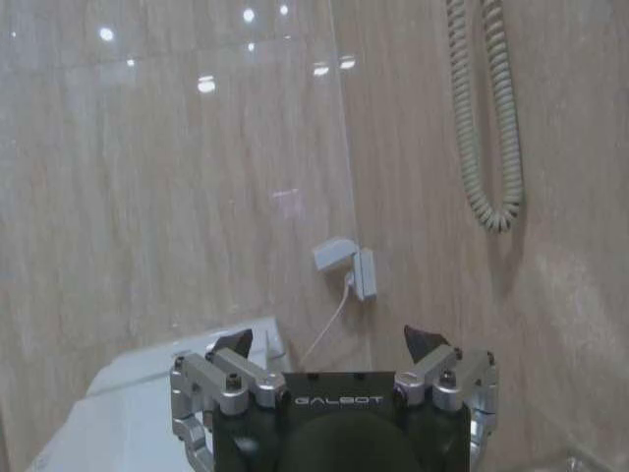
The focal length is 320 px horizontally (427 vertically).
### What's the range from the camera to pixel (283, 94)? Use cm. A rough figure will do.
I'd estimate 99 centimeters.

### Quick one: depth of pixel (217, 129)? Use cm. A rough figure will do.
96 centimeters or so.

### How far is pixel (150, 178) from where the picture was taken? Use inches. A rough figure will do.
Somewhere near 37 inches.

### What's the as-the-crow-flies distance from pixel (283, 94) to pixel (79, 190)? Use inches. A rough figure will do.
Around 25 inches.

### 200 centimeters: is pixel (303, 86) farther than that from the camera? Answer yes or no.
No.

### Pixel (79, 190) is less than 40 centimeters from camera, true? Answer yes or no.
No.

